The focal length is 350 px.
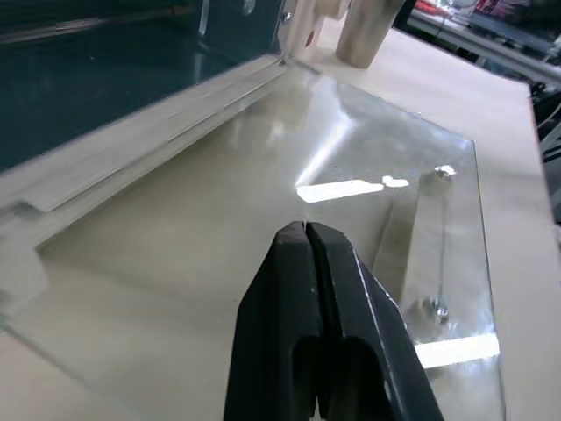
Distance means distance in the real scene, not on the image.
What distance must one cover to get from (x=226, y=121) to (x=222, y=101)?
0.46 inches

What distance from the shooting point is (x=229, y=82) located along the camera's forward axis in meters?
0.211

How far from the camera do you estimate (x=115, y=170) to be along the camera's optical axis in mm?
124

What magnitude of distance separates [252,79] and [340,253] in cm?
19.0

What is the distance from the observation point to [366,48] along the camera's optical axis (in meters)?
0.373

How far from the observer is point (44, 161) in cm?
11.8

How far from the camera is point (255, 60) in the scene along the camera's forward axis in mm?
255

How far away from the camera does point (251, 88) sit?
0.217 m

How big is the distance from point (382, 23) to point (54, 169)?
0.326 meters

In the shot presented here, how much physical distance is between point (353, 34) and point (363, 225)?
255mm

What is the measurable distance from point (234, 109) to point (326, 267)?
16.1 cm

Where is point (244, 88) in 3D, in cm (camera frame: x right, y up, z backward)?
(-2.2, 7.7, -21.4)

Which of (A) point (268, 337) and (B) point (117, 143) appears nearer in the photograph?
(A) point (268, 337)

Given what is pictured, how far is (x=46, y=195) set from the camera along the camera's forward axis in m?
0.109

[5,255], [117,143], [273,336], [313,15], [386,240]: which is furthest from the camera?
[313,15]

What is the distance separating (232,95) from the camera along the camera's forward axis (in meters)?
0.202

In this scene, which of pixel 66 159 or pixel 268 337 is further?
pixel 66 159

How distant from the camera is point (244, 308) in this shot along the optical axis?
64 millimetres

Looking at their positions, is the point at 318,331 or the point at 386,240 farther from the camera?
the point at 386,240

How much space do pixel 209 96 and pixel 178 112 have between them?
0.097ft

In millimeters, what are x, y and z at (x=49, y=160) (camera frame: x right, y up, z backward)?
(-80, 18, -119)

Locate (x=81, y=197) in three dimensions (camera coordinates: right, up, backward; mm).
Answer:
(-68, 5, -117)

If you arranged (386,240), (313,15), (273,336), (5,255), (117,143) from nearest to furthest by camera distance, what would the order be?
(273,336)
(5,255)
(117,143)
(386,240)
(313,15)
